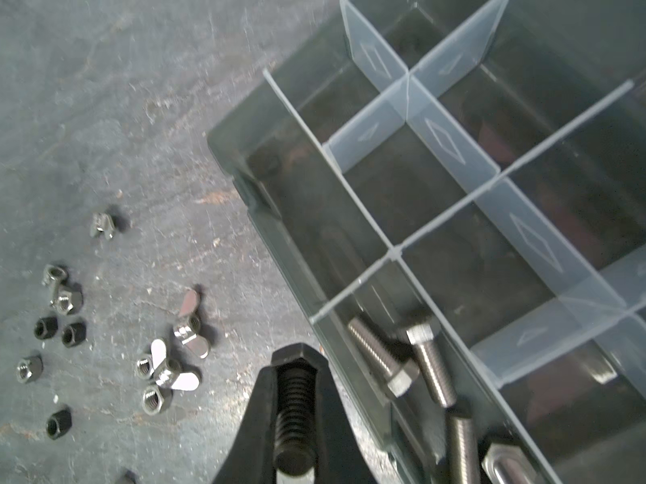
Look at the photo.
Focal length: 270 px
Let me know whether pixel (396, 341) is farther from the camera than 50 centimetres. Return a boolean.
False
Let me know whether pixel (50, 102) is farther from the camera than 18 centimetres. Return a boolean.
True
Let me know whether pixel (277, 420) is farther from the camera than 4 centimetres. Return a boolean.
True
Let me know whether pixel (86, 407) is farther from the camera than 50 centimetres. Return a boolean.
False
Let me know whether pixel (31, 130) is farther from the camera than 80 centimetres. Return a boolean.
False
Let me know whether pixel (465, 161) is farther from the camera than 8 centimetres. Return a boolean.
True
